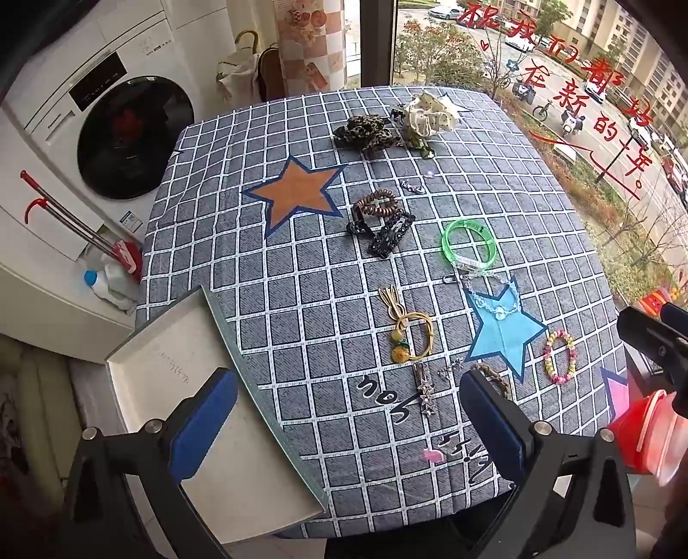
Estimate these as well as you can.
[request] Check whether the distance from the camera to point <123, 287> exceeds 2000 millimeters.
[reply] Nope
[request] How far is point <366, 250> from where the picture was taken? In millimeters, please.
[reply] 330
[request] Depth of point <426, 191> from the viewer? In millimeters, please.
[reply] 358
[request] For the log: distance between point <366, 250> and point <219, 245>? In millimeters, please.
[reply] 207
[request] Distance of point <143, 340> from the lens? In millimeters, please.
[reply] 286
[request] What depth would a depth sensor at the camera report for point <281, 477>? In millimeters, please.
[reply] 239
[request] Camera distance of point <324, 315>? In millimeters, please.
[reply] 304
[request] Estimate the camera's range to point <219, 245>. In millimeters, please.
[reply] 342
